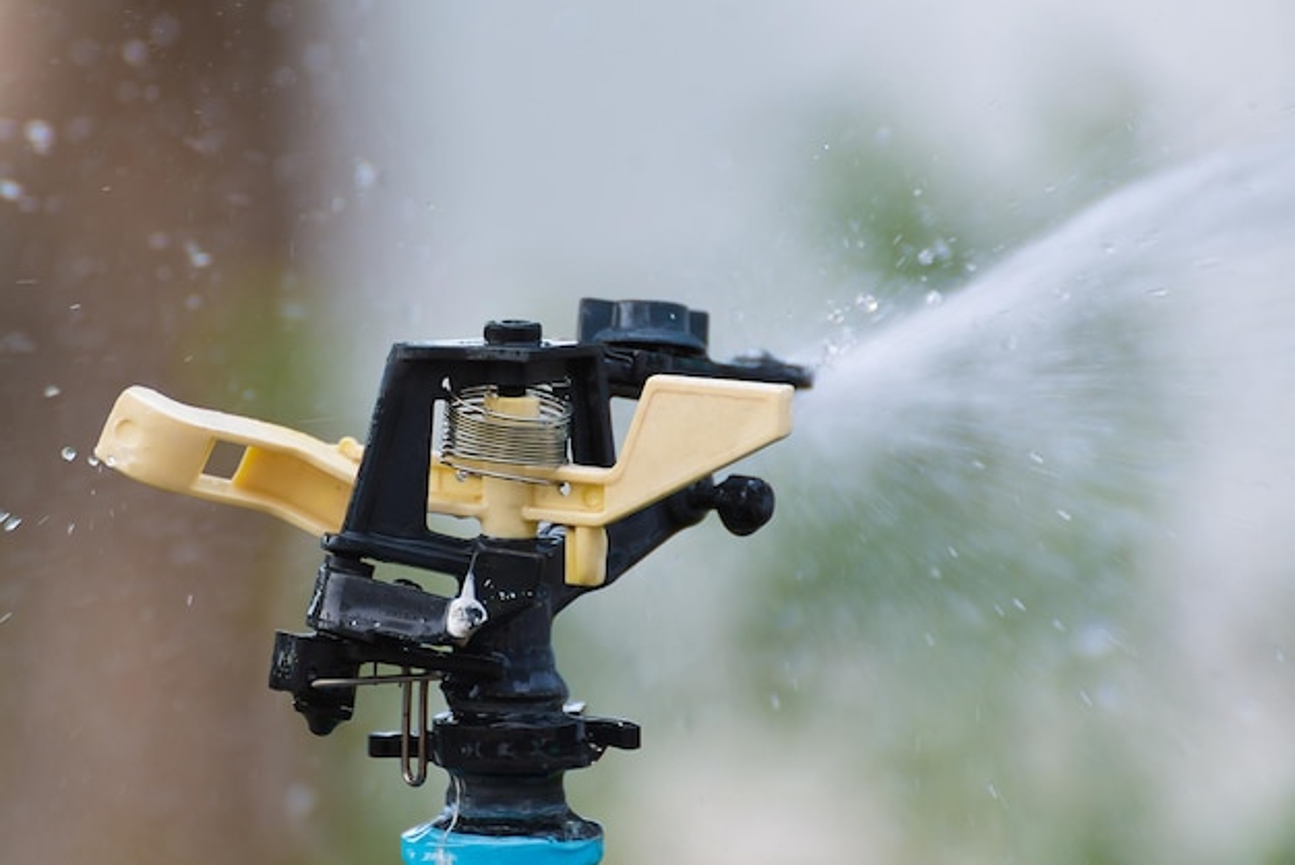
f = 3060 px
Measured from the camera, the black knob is 51.3cm away.
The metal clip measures 0.4cm across.
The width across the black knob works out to 1.0cm.
